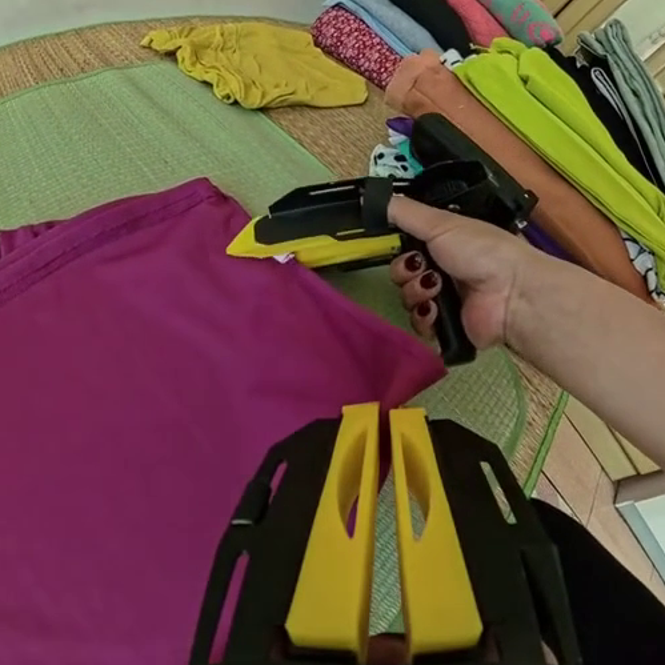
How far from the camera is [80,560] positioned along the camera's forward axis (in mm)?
145

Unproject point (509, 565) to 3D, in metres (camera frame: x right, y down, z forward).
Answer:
(0.036, 0.046, 0.061)

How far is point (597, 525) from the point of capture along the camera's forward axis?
1.045m

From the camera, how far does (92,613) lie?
0.132 meters

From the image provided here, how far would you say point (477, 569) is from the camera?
6.1 centimetres

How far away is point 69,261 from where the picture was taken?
0.794ft

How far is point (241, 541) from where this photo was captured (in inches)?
2.92

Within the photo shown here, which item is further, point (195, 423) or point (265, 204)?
point (265, 204)

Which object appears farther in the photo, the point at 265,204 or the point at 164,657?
the point at 265,204

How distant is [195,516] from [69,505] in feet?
0.230

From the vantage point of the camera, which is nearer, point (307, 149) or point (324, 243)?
point (324, 243)

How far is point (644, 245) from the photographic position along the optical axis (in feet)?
1.047

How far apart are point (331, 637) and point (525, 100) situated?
1.552ft

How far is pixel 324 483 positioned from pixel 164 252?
0.792 feet

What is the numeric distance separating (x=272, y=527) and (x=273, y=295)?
210 millimetres

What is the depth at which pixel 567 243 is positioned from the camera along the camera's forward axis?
36.3cm

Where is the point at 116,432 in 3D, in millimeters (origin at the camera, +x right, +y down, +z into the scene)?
(-124, 50, 192)

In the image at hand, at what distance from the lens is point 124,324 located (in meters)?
0.231

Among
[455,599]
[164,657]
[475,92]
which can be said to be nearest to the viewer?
[455,599]

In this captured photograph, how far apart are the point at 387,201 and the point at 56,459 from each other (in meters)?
0.244

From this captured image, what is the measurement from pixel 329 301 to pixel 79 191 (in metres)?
0.238

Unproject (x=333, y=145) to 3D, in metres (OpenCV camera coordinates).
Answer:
(-0.004, -0.258, 0.500)

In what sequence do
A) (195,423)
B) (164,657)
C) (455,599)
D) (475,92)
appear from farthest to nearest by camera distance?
(475,92) > (195,423) > (164,657) > (455,599)
